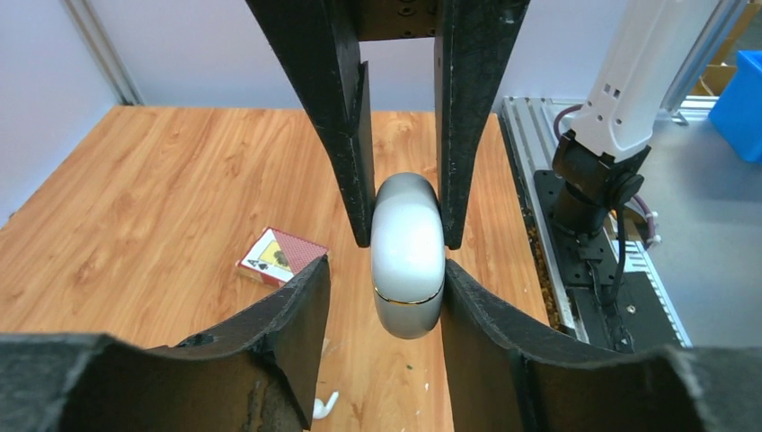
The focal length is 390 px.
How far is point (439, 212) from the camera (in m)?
0.126
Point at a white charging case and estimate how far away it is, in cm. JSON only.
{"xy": [408, 256], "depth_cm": 10.7}
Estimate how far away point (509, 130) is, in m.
0.677
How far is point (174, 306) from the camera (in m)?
0.442
